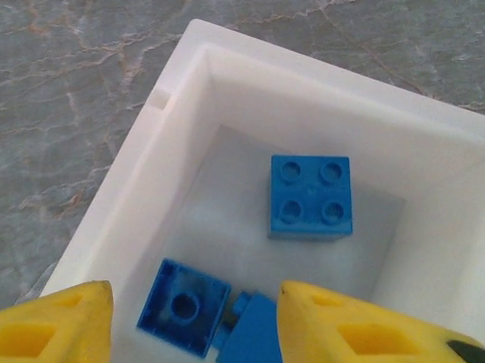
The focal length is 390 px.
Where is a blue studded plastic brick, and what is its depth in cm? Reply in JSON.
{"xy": [185, 305], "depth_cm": 16.7}
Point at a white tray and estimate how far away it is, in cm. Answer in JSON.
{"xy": [234, 101], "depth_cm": 16.7}
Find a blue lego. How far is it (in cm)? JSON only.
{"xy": [248, 355], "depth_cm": 14.9}
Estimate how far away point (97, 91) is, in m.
0.23
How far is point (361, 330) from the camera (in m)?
0.07
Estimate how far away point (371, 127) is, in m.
0.14
